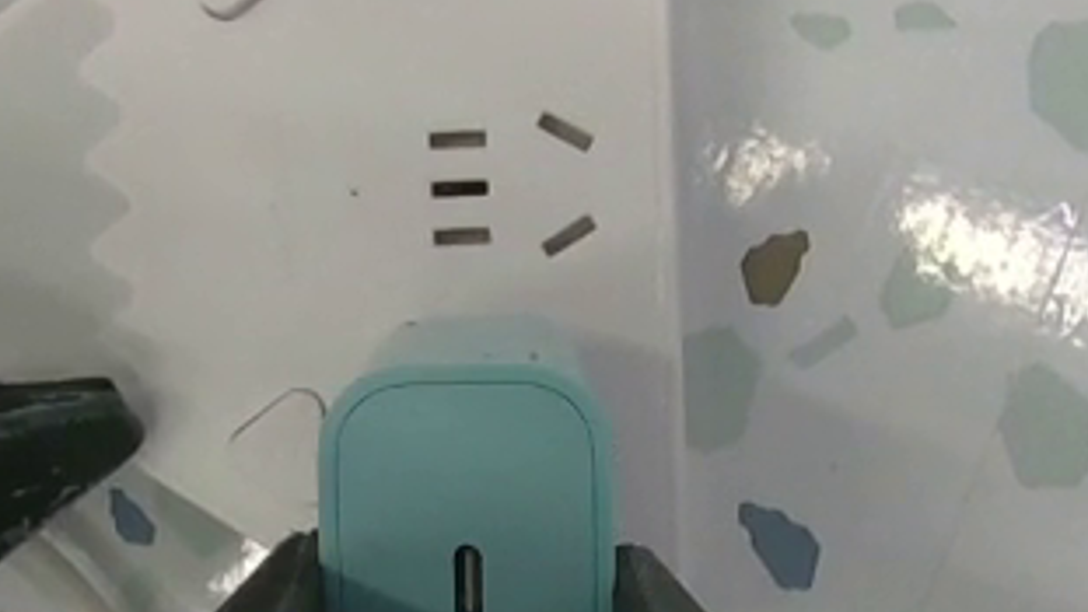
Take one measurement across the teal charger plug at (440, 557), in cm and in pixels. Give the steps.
True size ≈ 2.7 cm
Edges: (323, 557), (610, 557)
Apparent size = 610 − 323 = 287 px
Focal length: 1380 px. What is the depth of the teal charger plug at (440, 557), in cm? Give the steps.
Depth = focal length × true size ÷ apparent size = 1380 × 2.7 ÷ 287 = 13.0 cm
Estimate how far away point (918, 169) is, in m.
0.202
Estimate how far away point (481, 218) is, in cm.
18.1
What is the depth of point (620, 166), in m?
0.180
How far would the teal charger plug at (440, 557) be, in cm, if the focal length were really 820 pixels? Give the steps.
Depth = focal length × true size ÷ apparent size = 820 × 2.7 ÷ 287 = 7.7 cm
